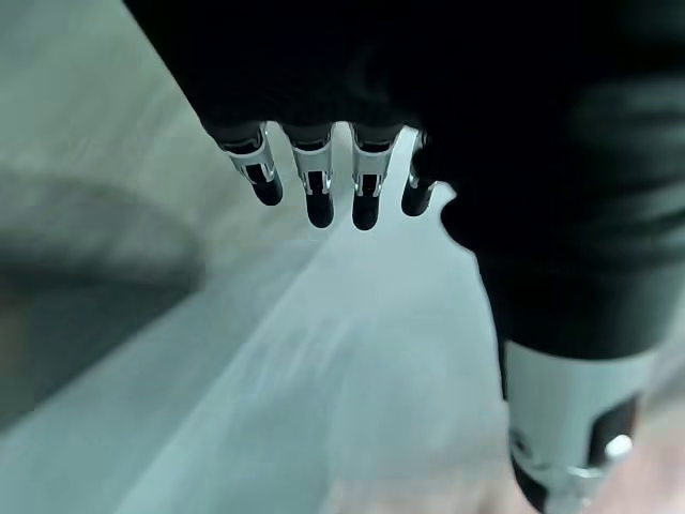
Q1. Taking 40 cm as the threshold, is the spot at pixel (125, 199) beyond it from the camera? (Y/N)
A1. N.

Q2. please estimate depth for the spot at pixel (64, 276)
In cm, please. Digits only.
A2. 19.3

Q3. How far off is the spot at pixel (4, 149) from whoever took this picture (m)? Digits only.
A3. 0.135

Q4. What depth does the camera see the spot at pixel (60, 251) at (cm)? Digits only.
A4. 17.7

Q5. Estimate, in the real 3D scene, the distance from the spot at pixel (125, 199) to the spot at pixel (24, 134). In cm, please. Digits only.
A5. 4.3

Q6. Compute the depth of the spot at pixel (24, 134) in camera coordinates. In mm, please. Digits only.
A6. 136

